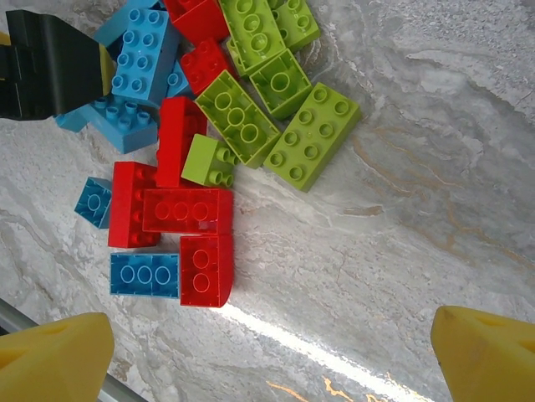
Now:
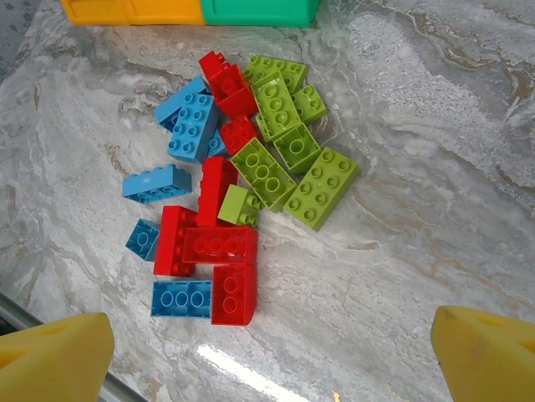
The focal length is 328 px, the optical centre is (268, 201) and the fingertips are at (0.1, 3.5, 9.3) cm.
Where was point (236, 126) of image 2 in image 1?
[201, 54]
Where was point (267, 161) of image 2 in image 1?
[242, 102]
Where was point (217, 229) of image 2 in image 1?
[183, 190]
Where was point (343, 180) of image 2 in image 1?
[340, 128]
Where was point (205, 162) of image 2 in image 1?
[163, 105]
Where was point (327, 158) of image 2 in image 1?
[320, 98]
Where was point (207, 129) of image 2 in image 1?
[163, 59]
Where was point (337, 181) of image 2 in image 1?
[332, 129]
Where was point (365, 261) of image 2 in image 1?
[365, 229]
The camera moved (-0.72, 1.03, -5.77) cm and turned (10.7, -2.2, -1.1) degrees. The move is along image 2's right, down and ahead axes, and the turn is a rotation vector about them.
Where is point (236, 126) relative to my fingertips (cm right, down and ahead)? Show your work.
Match in image 1: (201, 54)
Lens distortion: small
Corrected for the turn = (201, 54) rotated by (-10.7, 2.2, 1.1) degrees = (220, 122)
Parallax in x = 220 − 236 = -16 px
Pixels from centre = 220 − 268 = -48 px
Depth = (focal length × move right − pixels from centre × move ahead) ÷ parallax = (328 × (-0.72) − (-48) × (-5.77)) ÷ (-16) = (-236.16 − 276.96) ÷ (-16) = -513.12 ÷ (-16) = 32.1 cm
Right of the camera = (x − centre x) × depth ÷ focal length = (236 − 268) × 32.1 ÷ 328 = -3.1 cm
Down from the camera = (y − centre y) × depth ÷ focal length = (126 − 201) × 32.1 ÷ 328 = -7.3 cm
Offset = (right, down, depth) − fingertips = (-3.1, -7.3, 32.1) − (0.1, 3.5, 9.3) = (-3.2, -10.8, 22.8) cm
Would closing now pinch that exact spot? no
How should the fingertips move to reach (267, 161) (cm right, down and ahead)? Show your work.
Match in image 1: (242, 102)
Lens distortion: small
Corrected for the turn = (242, 102) rotated by (-10.7, 2.2, 1.1) degrees = (257, 166)
Parallax in x = 257 − 267 = -10 px
Pixels from centre = 257 − 268 = -11 px
Depth = (focal length × move right − pixels from centre × move ahead) ÷ parallax = (328 × (-0.72) − (-11) × (-5.77)) ÷ (-10) = (-236.16 − 63.47) ÷ (-10) = -299.63 ÷ (-10) = 30.0 cm
Right of the camera = (x − centre x) × depth ÷ focal length = (267 − 268) × 30.0 ÷ 328 = -0.1 cm
Down from the camera = (y − centre y) × depth ÷ focal length = (161 − 201) × 30.0 ÷ 328 = -3.7 cm
Offset = (right, down, depth) − fingertips = (-0.1, -3.7, 30.0) − (0.1, 3.5, 9.3) = (-0.2, -7.2, 20.7) cm
Would closing now pinch that exact spot? no
